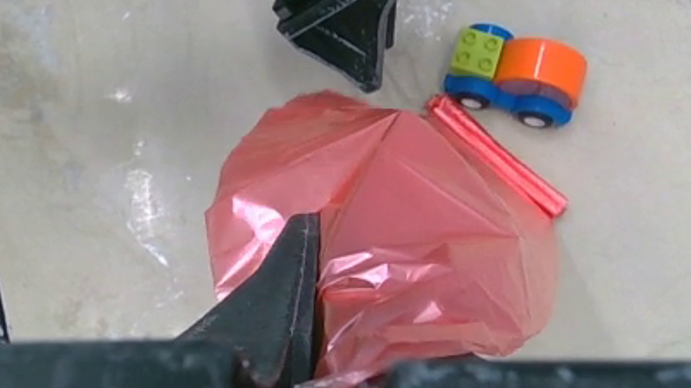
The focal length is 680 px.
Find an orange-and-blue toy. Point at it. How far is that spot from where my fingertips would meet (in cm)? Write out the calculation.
Where the fingertips would meet: pixel (320, 228), depth ≈ 14.9 cm
Orange-and-blue toy: pixel (526, 76), depth ≈ 46.5 cm
Forward = object depth − fingertip depth = 46.5 − 14.9 = 31.6 cm
Right of the fingertips ≈ 13.8 cm
Down from the fingertips ≈ -6.6 cm
Straight-line distance = √(forward² + right² + down²) = √(31.6² + 13.8² + (-6.6)²) = 35.1 cm
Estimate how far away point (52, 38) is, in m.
0.544
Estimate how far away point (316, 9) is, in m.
0.397
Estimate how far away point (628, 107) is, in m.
0.512
